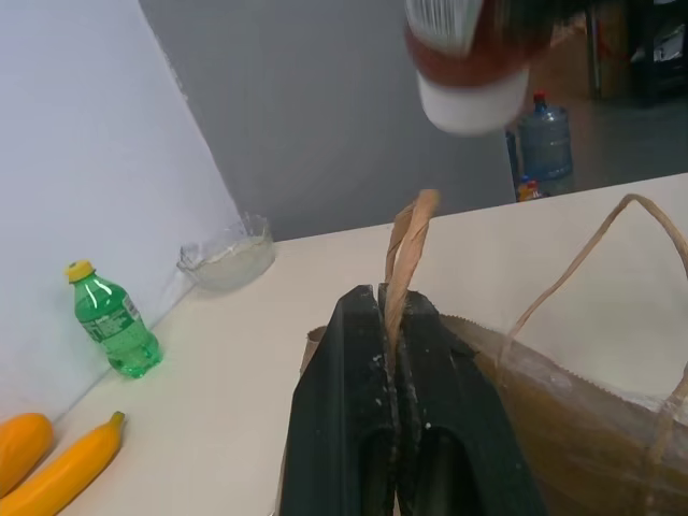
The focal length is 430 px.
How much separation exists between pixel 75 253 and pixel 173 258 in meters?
0.169

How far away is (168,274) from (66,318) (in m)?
0.181

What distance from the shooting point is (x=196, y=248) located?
2.462ft

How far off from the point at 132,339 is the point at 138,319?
0.081 feet

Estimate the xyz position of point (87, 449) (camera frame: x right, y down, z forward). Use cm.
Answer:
(-25.0, 18.5, 41.1)

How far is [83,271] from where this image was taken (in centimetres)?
49.7

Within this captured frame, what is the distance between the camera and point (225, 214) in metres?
0.853

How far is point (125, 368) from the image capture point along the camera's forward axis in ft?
1.787

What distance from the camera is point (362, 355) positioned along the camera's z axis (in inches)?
2.66

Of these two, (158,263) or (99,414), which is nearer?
(99,414)

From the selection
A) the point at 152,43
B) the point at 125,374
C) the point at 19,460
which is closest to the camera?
the point at 19,460

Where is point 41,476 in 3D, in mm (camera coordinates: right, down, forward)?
(-279, 200, 390)

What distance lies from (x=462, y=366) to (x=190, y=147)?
815mm

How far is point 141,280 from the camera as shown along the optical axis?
0.654 m

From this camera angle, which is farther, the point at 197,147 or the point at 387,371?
the point at 197,147

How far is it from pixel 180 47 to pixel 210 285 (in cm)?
43.0

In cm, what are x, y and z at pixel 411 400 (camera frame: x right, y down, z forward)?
(1.0, 2.0, 6.1)

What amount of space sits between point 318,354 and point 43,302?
1.900 ft

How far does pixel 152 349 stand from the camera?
56.0 centimetres

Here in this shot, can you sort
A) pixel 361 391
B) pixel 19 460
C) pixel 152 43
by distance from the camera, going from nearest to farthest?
pixel 361 391 < pixel 19 460 < pixel 152 43

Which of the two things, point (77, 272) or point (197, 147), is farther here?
point (197, 147)

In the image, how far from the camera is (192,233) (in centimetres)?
76.6

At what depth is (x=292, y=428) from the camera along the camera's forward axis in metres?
0.062
